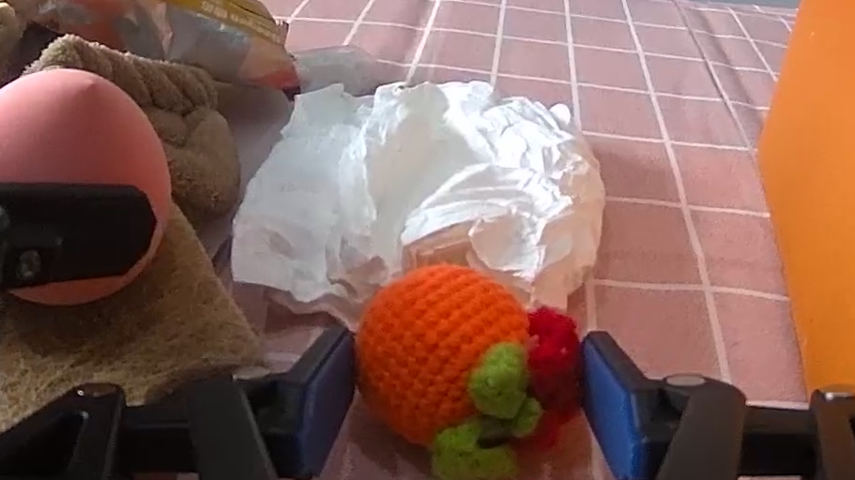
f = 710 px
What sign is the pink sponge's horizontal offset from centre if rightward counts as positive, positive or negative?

negative

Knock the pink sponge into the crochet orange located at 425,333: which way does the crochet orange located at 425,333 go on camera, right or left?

right

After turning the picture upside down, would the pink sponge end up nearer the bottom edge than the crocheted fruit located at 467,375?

yes

